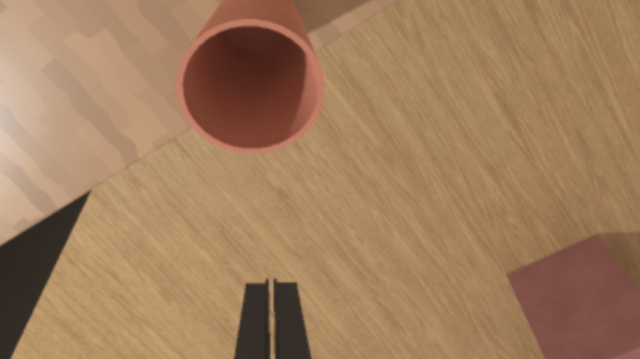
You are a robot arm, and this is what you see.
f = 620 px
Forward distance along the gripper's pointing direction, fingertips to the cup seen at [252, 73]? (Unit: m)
Approximately 0.222 m
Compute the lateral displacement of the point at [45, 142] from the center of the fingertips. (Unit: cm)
Left: 15.4 cm
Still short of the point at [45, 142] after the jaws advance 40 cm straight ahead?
No
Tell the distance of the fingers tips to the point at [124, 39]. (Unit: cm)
Approximately 27.2 cm
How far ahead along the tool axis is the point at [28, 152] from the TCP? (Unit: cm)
Approximately 25.5 cm
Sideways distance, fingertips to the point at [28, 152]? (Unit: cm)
Left: 16.7 cm
